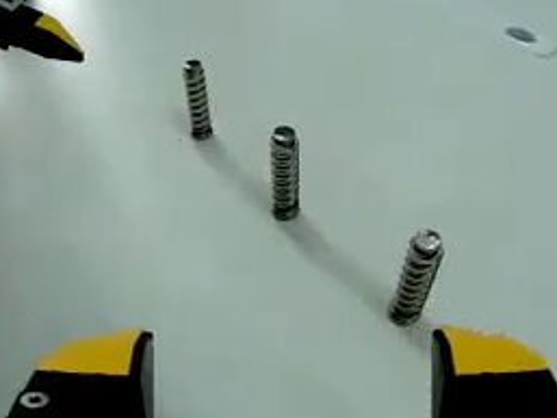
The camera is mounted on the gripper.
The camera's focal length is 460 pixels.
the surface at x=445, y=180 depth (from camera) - 0.29 meters.
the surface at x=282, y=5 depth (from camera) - 0.50 meters.
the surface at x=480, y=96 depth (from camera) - 0.36 meters.
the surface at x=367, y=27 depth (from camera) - 0.46 meters.
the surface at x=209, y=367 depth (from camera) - 0.20 meters.
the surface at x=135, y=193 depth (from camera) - 0.28 meters.
